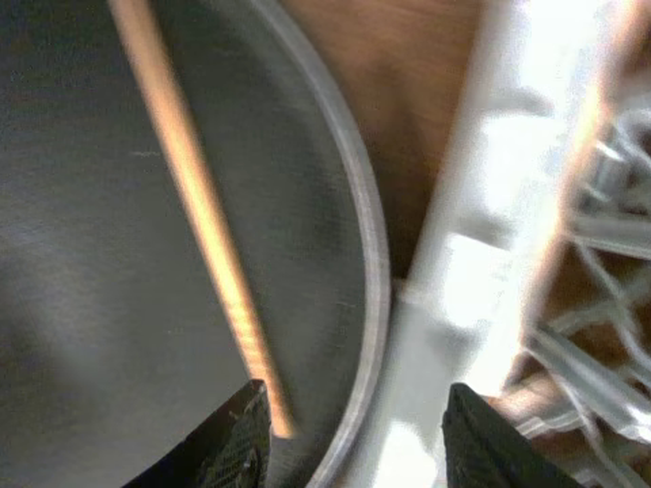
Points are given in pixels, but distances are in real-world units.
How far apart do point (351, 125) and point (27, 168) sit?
0.511 feet

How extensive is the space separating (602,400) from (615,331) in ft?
0.287

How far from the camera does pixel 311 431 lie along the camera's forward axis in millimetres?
224

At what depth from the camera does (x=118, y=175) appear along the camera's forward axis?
0.216 metres

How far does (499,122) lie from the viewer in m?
0.145

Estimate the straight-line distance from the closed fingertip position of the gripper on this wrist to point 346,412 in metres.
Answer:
0.130

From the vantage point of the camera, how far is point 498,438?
66mm

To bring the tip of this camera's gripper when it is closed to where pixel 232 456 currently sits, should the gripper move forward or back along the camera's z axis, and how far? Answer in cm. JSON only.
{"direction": "back", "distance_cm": 2.3}

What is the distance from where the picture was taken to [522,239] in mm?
121

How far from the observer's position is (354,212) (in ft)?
0.674

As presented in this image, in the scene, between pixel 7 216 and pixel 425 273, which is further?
pixel 7 216

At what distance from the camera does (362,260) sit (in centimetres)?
20.9

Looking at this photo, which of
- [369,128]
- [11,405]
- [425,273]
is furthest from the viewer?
[11,405]

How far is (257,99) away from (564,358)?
171 millimetres

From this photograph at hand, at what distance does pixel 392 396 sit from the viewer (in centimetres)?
17.9

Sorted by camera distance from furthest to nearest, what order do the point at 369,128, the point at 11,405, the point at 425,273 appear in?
the point at 11,405 > the point at 369,128 > the point at 425,273

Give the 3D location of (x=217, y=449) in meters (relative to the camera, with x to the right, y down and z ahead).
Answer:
(-0.016, 0.030, 0.065)

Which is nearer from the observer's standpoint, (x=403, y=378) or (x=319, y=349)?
(x=403, y=378)

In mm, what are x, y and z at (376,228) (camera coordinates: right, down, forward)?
(23, -7, 198)

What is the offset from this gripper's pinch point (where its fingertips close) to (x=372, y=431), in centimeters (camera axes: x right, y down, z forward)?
(1.5, 4.7, 9.6)

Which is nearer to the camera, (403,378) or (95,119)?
(403,378)

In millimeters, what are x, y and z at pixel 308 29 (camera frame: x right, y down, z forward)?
(-8, -100, 205)

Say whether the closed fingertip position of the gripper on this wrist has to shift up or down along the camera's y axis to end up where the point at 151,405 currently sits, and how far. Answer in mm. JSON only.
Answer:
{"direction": "down", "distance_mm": 49}

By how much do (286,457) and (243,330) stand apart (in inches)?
2.80

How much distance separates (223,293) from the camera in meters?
0.220

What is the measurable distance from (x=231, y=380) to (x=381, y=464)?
0.091m

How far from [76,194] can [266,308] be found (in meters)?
0.106
